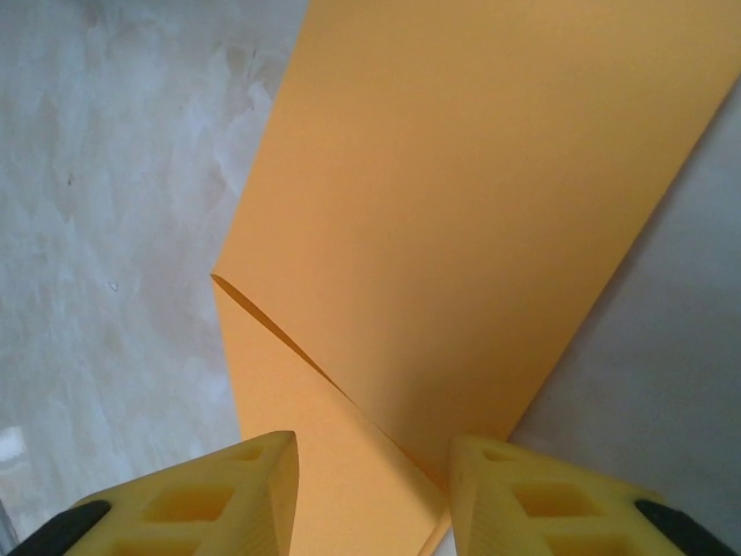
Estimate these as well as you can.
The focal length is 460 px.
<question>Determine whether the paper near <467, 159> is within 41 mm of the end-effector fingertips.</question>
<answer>no</answer>
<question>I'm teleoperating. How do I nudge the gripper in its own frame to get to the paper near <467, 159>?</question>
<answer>right 20 mm, up 54 mm and forward 28 mm</answer>
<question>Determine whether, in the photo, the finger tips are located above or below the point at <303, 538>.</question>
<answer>above</answer>
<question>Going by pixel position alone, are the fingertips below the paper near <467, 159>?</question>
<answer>yes</answer>
